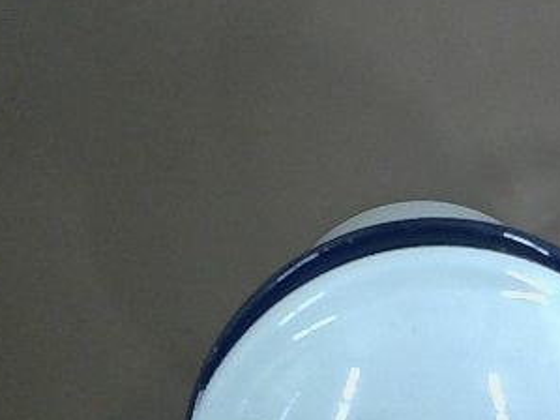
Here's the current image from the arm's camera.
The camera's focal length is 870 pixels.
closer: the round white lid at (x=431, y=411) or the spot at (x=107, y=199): The round white lid at (x=431, y=411)
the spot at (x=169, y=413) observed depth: 303 millimeters
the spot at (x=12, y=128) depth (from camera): 298 millimeters
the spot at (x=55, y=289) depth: 303 millimeters
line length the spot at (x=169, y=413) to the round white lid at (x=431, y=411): 167 millimeters
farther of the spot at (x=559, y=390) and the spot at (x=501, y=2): The spot at (x=501, y=2)
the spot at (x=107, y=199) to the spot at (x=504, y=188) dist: 131 millimeters
